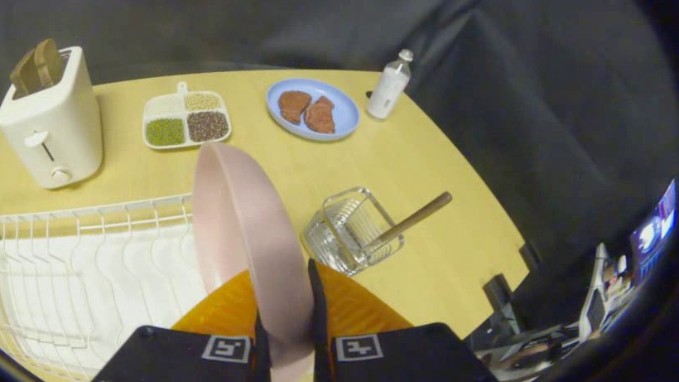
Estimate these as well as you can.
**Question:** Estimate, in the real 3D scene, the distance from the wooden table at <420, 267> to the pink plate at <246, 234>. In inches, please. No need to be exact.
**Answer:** 15 in.

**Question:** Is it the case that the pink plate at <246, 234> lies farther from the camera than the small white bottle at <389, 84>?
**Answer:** No.

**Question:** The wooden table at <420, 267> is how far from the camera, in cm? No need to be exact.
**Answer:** 41 cm.

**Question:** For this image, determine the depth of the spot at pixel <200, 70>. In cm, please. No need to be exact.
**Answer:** 62 cm.

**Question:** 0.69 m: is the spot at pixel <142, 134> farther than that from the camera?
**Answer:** No.

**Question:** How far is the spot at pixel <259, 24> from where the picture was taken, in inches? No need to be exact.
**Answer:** 22 in.

